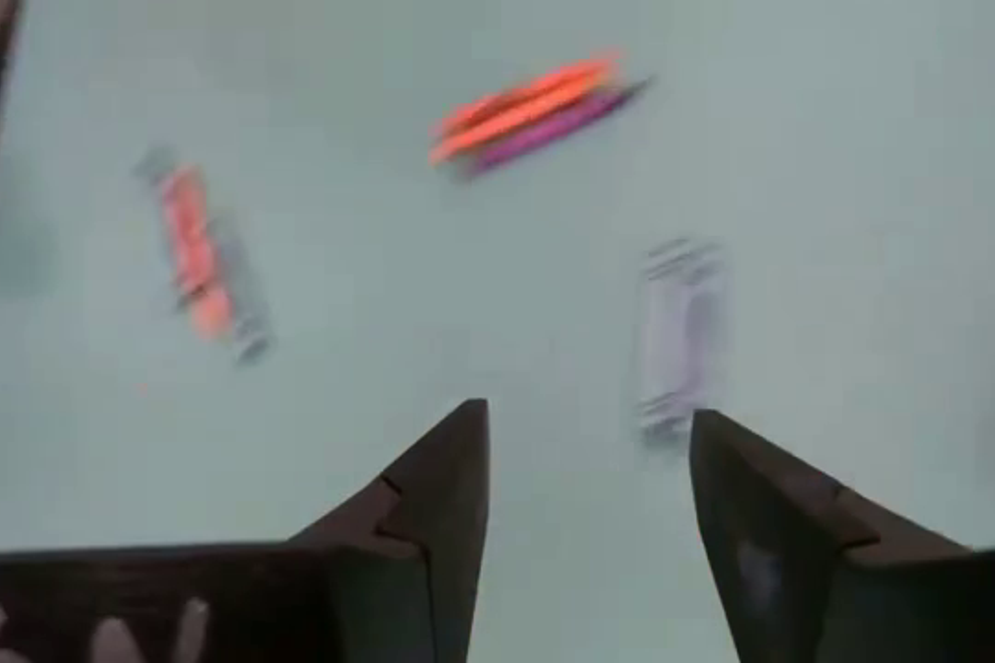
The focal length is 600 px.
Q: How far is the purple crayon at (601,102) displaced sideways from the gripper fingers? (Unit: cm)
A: right: 1.9 cm
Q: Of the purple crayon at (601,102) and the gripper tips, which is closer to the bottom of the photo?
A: the gripper tips
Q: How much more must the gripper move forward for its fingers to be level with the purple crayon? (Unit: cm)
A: 21.2 cm
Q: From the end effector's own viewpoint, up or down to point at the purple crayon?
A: up
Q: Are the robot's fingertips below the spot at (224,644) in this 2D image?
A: no
